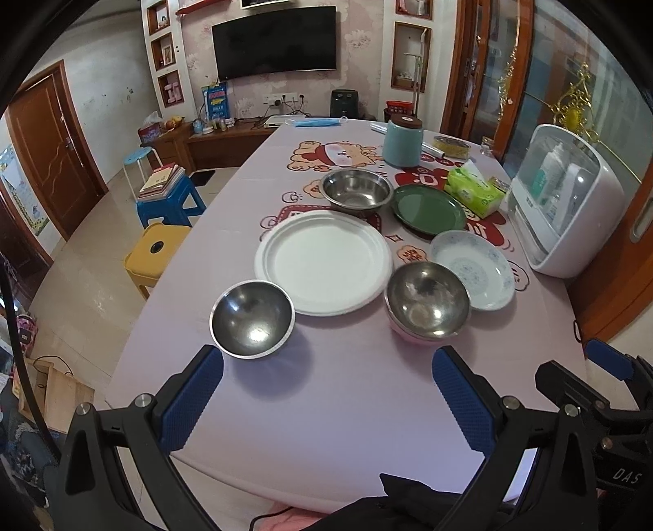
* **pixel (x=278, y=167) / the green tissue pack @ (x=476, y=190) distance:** 513 mm
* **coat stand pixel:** Not in view
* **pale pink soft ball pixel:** Not in view
